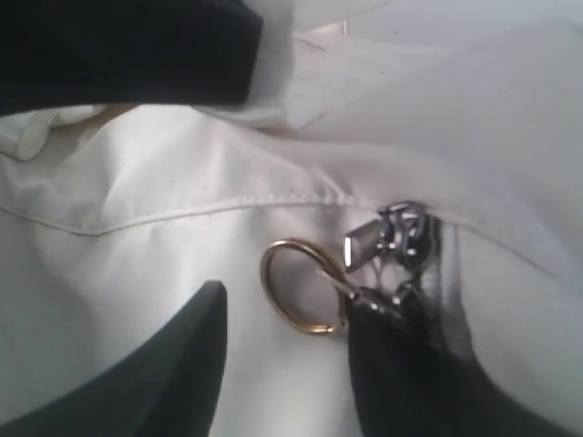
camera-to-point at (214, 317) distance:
10 centimeters
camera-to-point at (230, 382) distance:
14 centimeters
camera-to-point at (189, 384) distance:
8 centimeters
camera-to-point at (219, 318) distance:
10 centimeters
